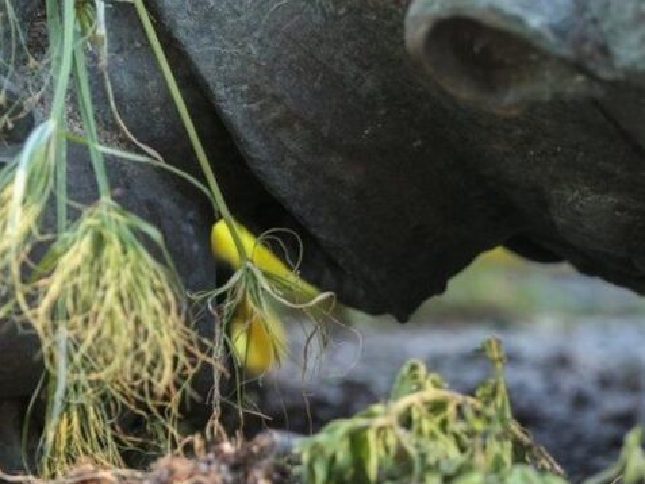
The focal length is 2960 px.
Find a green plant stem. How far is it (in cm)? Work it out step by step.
Position in the image: (91, 123)
Opposite edges: (76, 47), (104, 198)
Apparent size = √((104 - 76)² + (198 - 47)²) = 154 px
Actual size ≈ 8.6 cm
Depth = focal length × actual size / apparent size = 2960 × 8.6 / 154 = 165.3 cm
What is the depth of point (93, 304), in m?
1.559
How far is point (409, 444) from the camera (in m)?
1.522
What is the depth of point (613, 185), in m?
1.768
